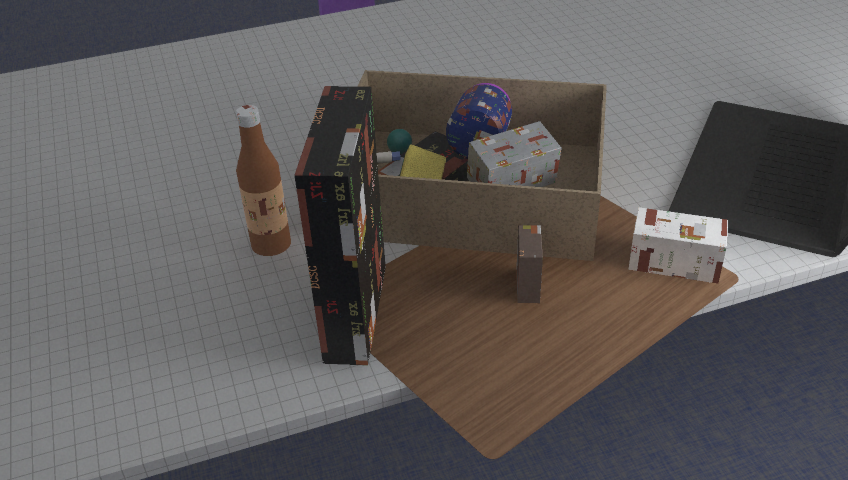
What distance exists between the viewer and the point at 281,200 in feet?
4.285

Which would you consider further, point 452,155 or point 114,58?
point 114,58

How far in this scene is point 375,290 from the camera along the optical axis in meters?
1.216

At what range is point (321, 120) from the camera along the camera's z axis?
1.069 metres

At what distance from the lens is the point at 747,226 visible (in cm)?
134.2

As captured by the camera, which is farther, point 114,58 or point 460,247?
point 114,58

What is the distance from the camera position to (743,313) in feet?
7.145

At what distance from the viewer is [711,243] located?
122.9 centimetres

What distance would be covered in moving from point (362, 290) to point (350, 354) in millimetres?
102

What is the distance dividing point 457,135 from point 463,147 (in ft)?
0.069

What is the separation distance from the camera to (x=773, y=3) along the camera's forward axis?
76.47 inches

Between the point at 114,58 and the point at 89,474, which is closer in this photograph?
the point at 89,474

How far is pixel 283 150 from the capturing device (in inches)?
61.60

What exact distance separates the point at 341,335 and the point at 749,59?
1.068 metres

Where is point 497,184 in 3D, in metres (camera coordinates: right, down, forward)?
(0.102, -0.077, 1.261)

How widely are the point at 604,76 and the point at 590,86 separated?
10.91 inches

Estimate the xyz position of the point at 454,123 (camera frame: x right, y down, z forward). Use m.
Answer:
(0.046, -0.175, 1.367)
